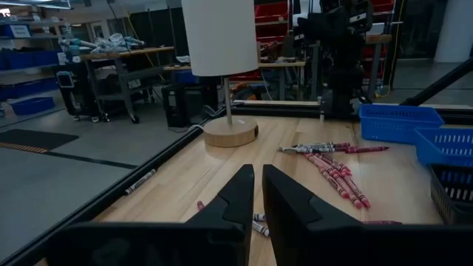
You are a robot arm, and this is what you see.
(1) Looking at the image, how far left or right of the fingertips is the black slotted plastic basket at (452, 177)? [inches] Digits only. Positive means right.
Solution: 11.4
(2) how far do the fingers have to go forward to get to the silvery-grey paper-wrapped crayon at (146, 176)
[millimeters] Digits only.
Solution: 306
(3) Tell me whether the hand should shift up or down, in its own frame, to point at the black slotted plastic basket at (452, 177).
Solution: down
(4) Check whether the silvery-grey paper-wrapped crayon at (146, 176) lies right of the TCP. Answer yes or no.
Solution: no
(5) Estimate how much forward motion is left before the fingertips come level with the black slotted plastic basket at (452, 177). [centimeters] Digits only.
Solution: 19.6
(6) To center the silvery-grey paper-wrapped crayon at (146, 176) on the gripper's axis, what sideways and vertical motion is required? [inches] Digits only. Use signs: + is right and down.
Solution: [-7.3, 6.9]
